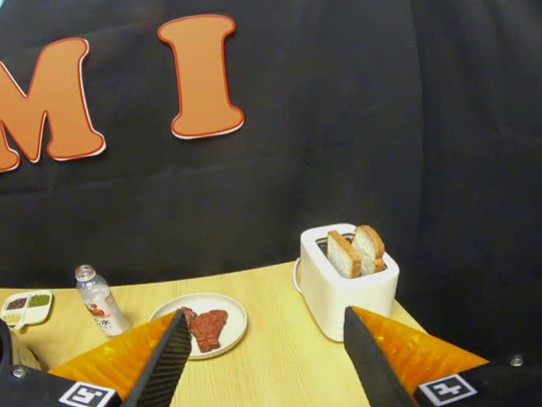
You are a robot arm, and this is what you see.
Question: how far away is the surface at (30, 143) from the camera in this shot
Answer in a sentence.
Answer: The distance between the lens and the surface at (30, 143) is 602 mm.

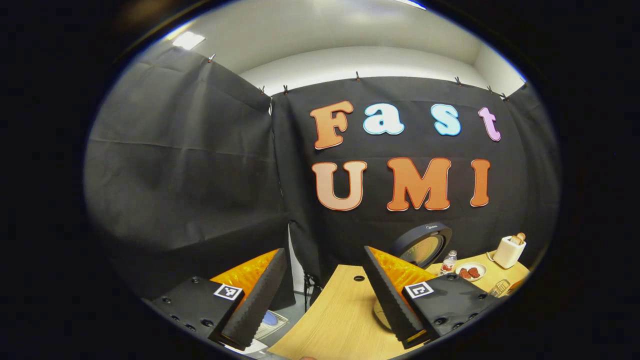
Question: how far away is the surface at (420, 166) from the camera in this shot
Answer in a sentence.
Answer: The distance between the lens and the surface at (420, 166) is 737 mm.

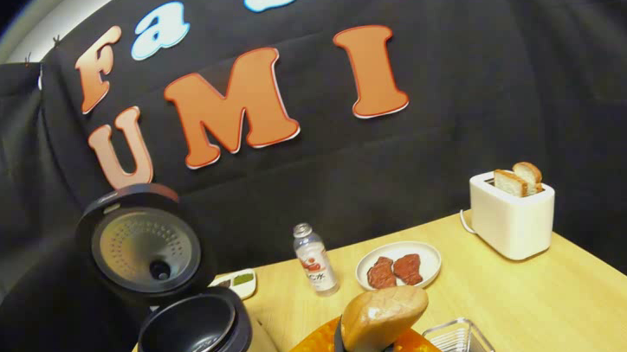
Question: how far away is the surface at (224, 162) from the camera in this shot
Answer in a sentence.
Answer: The distance between the lens and the surface at (224, 162) is 806 mm.

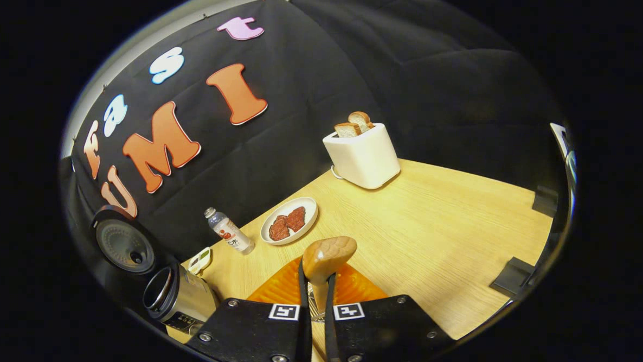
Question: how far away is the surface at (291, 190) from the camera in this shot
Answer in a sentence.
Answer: The distance between the lens and the surface at (291, 190) is 751 mm.

